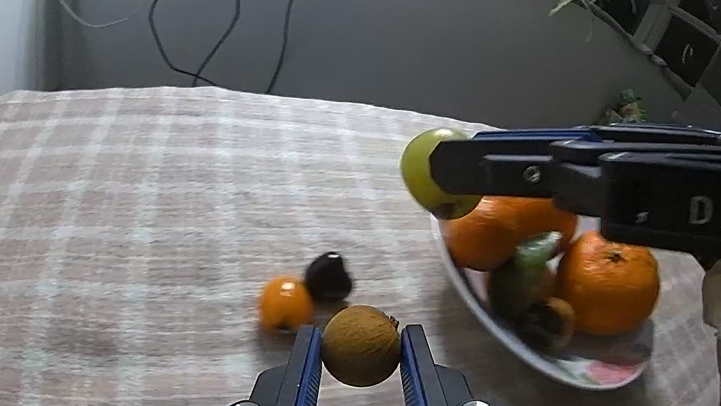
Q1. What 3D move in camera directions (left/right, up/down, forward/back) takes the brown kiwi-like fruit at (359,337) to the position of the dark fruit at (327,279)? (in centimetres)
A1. 1.6cm left / 0.8cm up / 7.9cm forward

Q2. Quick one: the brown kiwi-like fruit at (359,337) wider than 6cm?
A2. nope

